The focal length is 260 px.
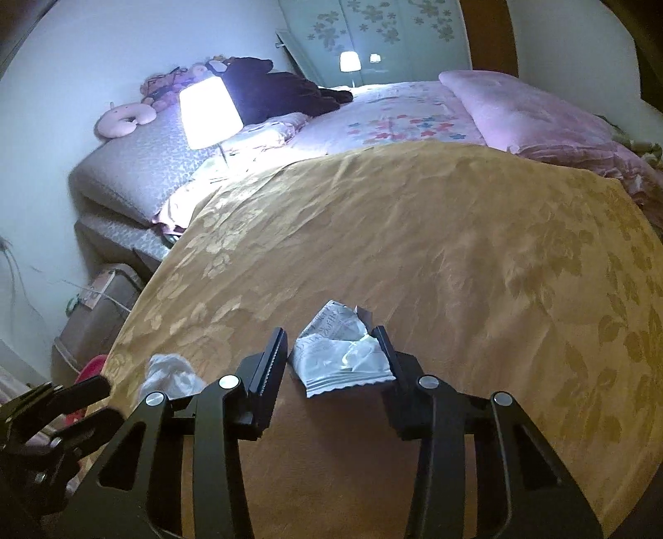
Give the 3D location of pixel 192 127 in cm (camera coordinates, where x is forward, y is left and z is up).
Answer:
(53.1, 36.9, 39.0)

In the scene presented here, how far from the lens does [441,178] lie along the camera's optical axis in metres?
0.220

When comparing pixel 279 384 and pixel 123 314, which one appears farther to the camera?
pixel 123 314

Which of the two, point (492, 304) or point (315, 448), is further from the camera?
point (492, 304)

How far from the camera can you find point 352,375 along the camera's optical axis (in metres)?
0.081

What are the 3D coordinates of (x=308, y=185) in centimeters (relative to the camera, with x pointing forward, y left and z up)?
(26.4, 2.3, 9.4)

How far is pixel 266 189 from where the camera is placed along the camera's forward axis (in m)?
0.284

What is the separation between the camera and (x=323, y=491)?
0.084 metres

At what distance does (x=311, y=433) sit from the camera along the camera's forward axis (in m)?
0.106

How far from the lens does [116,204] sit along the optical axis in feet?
2.241

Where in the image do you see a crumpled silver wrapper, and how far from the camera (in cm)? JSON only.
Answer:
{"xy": [340, 357], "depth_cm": 9.0}

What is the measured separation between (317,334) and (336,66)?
3.567 meters

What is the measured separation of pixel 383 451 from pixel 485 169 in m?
0.266

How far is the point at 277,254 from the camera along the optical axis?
199 millimetres

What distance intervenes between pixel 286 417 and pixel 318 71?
3.639 m

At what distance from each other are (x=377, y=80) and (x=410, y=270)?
3.477 m

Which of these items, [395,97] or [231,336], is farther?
[395,97]

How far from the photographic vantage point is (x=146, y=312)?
0.632 feet
